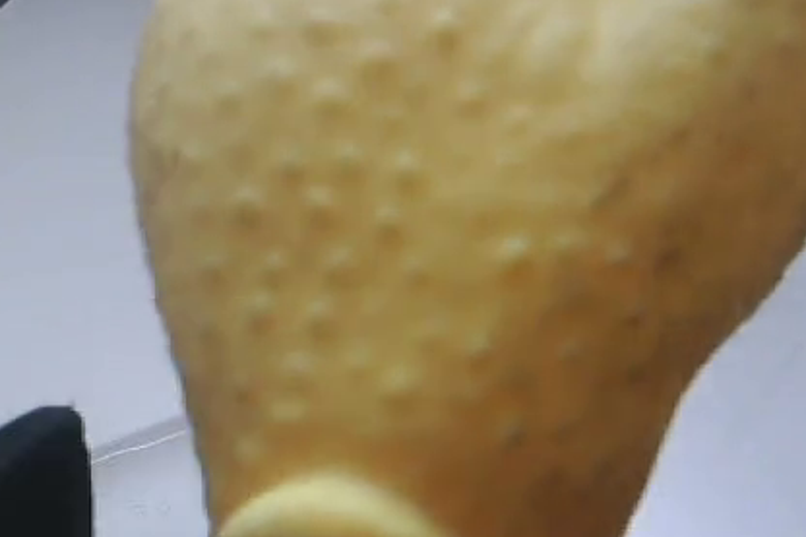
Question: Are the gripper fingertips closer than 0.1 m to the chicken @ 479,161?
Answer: yep

